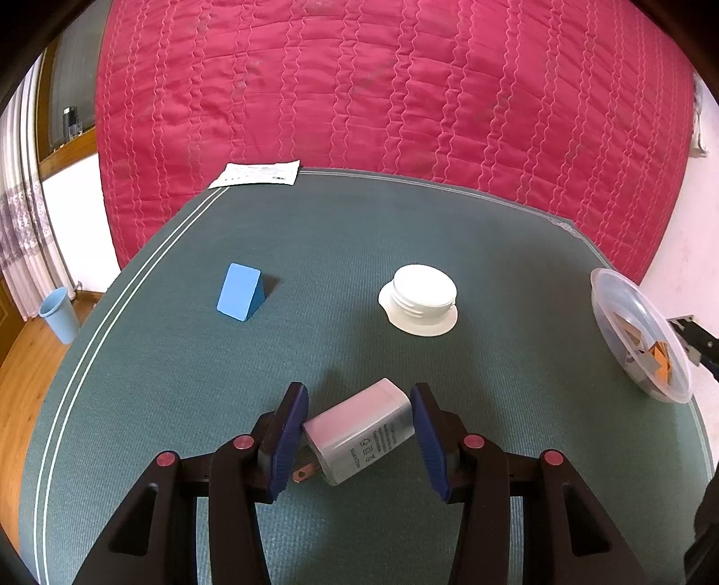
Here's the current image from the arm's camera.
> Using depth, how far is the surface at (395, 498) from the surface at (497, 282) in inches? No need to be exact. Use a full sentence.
In the real scene, the surface at (395, 498) and the surface at (497, 282) are separated by 9 inches, point to point.
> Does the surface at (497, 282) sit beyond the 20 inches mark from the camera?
no
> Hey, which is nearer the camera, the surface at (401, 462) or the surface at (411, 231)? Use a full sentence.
In this photo, of the surface at (401, 462) and the surface at (411, 231), the one closer to the camera is the surface at (401, 462).
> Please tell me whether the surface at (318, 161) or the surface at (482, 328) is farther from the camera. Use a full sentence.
Measured from the camera, the farther of the surface at (318, 161) and the surface at (482, 328) is the surface at (318, 161).
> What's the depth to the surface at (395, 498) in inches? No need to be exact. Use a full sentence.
The camera sees the surface at (395, 498) at a depth of 5 inches.
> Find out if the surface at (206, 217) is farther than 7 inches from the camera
yes
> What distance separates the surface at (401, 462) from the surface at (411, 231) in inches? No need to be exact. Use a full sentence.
The surface at (411, 231) lies at a distance from the surface at (401, 462) of about 10 inches.
